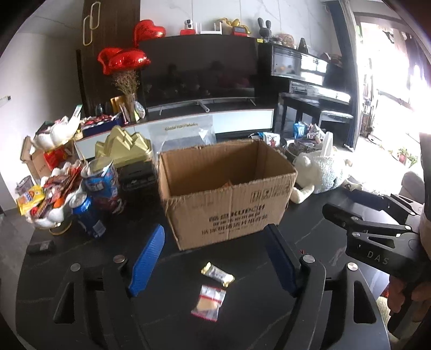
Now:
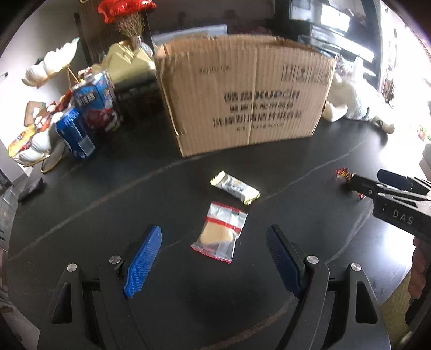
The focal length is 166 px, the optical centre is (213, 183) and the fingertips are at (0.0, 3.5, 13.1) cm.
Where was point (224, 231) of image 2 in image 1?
[211, 303]
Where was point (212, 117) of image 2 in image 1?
[200, 230]
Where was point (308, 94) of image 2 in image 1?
[272, 203]
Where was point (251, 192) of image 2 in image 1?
[228, 278]
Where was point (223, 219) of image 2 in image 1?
[210, 296]
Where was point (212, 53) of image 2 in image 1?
[201, 197]
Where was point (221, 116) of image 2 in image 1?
[207, 229]
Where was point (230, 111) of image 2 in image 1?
[213, 225]
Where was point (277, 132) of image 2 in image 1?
[249, 229]
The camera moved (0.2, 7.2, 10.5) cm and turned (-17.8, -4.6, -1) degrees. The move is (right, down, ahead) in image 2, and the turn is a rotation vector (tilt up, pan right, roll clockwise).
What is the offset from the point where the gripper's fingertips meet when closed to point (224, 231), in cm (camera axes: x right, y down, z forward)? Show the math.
In image 1: (211, 303)
Lens distortion: too large to triangulate
Estimated depth ~ 16.5 cm
Right of the camera ~ 1.1 cm
Down from the camera ~ 5.0 cm
From the fingertips = (right, down, depth) - fingertips = (1.1, 5.0, 16.5) - (0.0, 3.5, 13.1) = (1.1, 1.5, 3.4) cm
Between the fingers? no
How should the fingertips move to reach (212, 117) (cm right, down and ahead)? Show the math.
In image 1: (200, 230)
Lens distortion: too large to triangulate
Estimated depth ~ 19.1 cm
Right of the camera ~ -0.1 cm
Down from the camera ~ -8.0 cm
From the fingertips = (right, down, depth) - fingertips = (-0.1, -8.0, 19.1) - (0.0, 3.5, 13.1) = (-0.1, -11.5, 6.0) cm
Between the fingers? no
